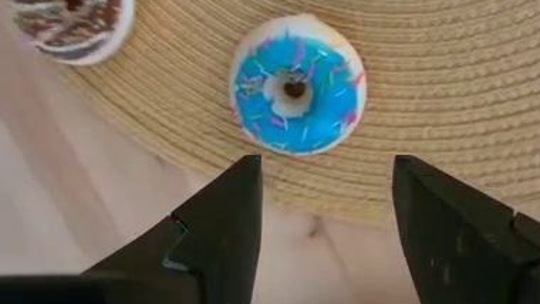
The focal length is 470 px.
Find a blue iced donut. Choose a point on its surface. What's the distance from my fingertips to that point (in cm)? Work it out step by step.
Where the fingertips would meet: pixel (338, 181), depth: about 10.9 cm
Blue iced donut: pixel (297, 76), depth: about 16.0 cm
Ahead = object depth - fingertip depth = 16.0 - 10.9 = 5.1 cm
Right of the fingertips: about -0.9 cm
Down from the fingertips: about -2.7 cm
Distance = sqrt(ahead^2 + right^2 + down^2) = sqrt(5.1^2 + (-0.9)^2 + (-2.7)^2) = 5.8 cm
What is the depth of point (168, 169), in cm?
19.8
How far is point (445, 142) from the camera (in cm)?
16.6
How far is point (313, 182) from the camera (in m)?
0.181
